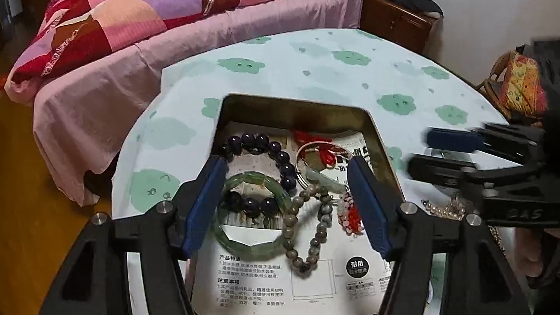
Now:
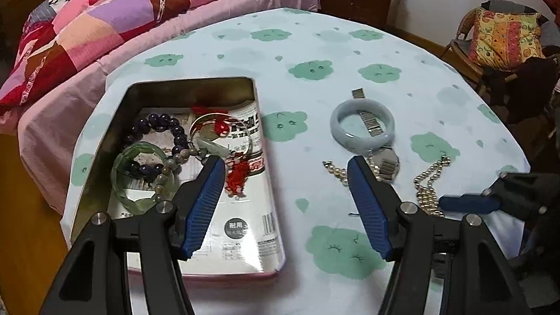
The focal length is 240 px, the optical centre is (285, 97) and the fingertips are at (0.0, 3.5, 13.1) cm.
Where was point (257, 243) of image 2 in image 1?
[378, 280]
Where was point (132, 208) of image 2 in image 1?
[238, 249]
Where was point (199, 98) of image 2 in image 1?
[297, 120]
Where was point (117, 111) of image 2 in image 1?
[216, 129]
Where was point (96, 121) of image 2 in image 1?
[161, 126]
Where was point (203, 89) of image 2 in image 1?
[306, 112]
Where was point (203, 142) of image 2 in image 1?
[312, 173]
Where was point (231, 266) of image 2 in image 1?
[356, 306]
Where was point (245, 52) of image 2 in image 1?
[331, 73]
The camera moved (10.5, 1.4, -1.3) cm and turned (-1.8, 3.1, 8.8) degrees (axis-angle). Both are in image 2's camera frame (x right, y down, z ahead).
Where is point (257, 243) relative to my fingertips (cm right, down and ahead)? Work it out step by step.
Match in image 1: (378, 280)
Lens distortion: too large to triangulate
Estimated depth ≈ 15.4 cm
Right of the camera ≈ -2.1 cm
Down from the camera ≈ 10.8 cm
Offset = (right, down, depth) − fingertips = (-2.1, 10.8, 15.4) − (0.0, 3.5, 13.1) = (-2.1, 7.3, 2.3) cm
Is that point where the fingertips would close? no
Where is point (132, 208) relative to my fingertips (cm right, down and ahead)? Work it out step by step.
Match in image 1: (238, 249)
Lens distortion: too large to triangulate
Estimated depth ≈ 15.2 cm
Right of the camera ≈ -12.5 cm
Down from the camera ≈ 9.1 cm
Offset = (right, down, depth) − fingertips = (-12.5, 9.1, 15.2) − (0.0, 3.5, 13.1) = (-12.5, 5.6, 2.1) cm
Is that point where the fingertips would close? no
